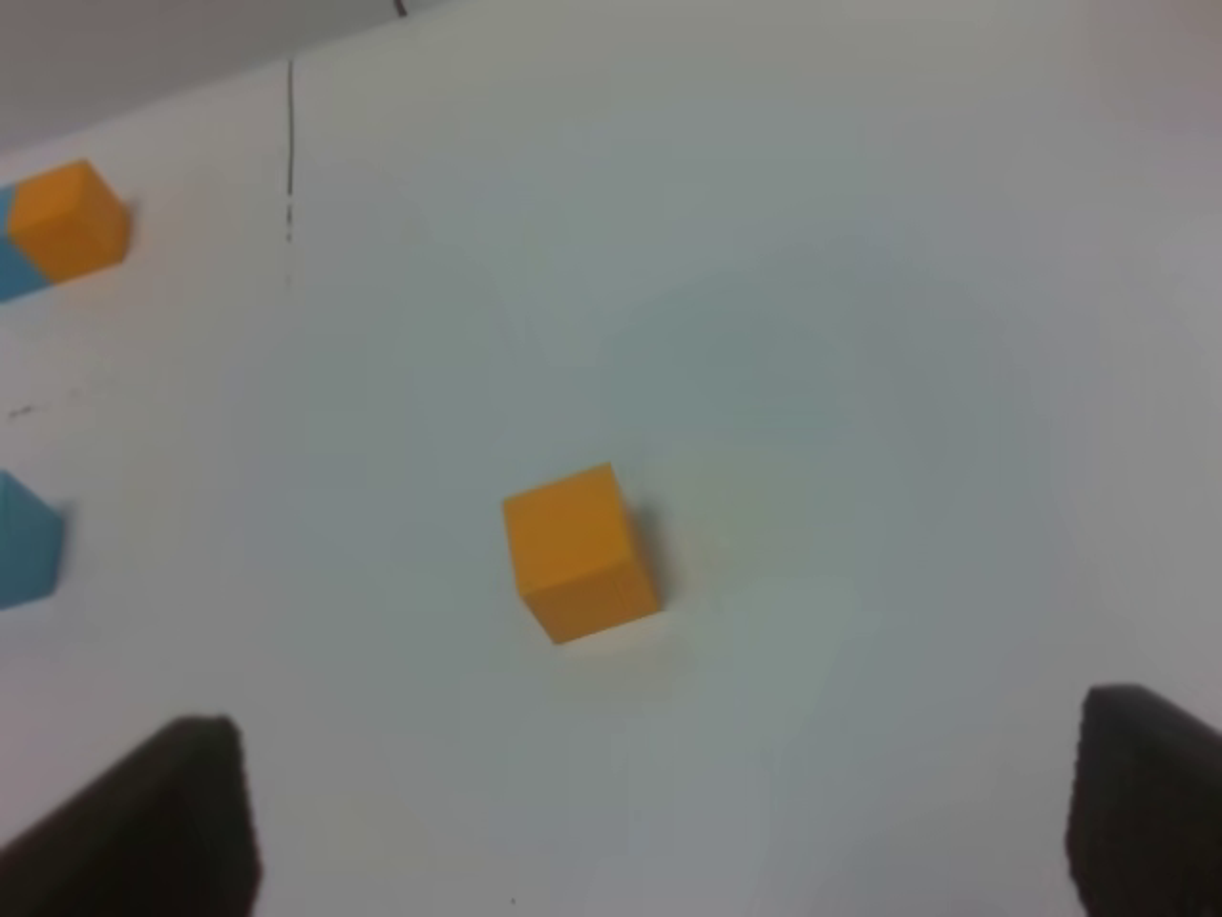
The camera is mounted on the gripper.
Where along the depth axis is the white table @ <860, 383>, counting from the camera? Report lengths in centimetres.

about 45.3 centimetres

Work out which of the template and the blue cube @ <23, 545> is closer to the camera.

the blue cube

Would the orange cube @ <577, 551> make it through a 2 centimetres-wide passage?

no

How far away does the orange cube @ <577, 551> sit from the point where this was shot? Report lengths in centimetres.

about 38.0 centimetres

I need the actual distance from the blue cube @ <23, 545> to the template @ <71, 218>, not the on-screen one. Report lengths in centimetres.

about 18.9 centimetres

